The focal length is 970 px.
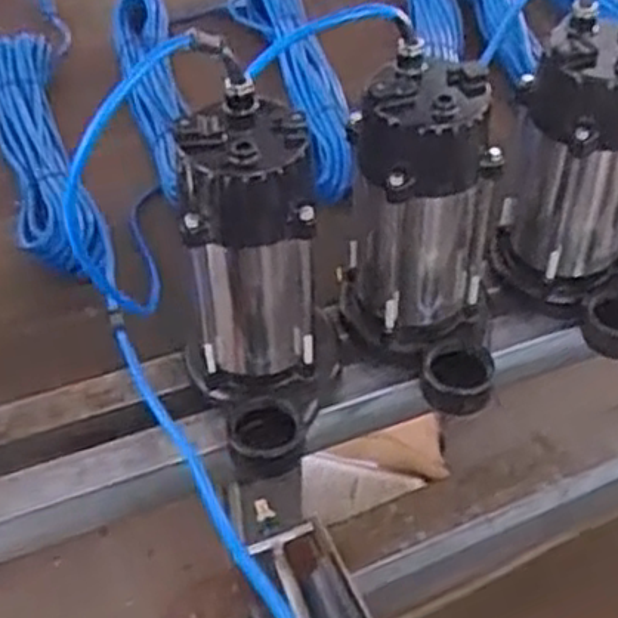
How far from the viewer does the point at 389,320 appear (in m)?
0.75

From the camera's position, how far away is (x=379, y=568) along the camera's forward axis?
0.68 metres

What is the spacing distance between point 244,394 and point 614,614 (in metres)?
0.35

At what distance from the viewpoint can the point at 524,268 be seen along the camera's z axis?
2.664 feet

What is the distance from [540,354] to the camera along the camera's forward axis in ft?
2.64

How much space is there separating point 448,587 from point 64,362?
354 mm

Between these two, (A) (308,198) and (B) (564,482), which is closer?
(A) (308,198)

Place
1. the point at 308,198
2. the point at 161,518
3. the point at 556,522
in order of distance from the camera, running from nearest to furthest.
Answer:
the point at 308,198
the point at 556,522
the point at 161,518

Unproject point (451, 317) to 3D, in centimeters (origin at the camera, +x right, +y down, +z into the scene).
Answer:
(11.4, 0.6, 76.9)

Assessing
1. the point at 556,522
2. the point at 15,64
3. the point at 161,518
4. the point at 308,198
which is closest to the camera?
the point at 308,198

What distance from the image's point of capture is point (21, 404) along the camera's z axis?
766 mm

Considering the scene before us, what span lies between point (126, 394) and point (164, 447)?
0.06 m

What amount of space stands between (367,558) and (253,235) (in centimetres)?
24.1

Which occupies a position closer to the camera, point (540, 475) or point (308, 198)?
point (308, 198)

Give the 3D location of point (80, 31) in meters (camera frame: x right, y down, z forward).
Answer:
(-0.268, -0.325, 1.124)

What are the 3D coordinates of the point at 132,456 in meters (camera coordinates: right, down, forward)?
(-0.132, 0.110, 0.737)

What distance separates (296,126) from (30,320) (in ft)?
1.15

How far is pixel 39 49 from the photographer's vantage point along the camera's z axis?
3.457ft

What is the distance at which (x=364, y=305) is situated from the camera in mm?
808

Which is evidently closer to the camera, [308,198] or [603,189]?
[308,198]

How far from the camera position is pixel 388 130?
0.64 m

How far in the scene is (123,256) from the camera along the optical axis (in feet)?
2.90

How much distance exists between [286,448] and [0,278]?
0.35m
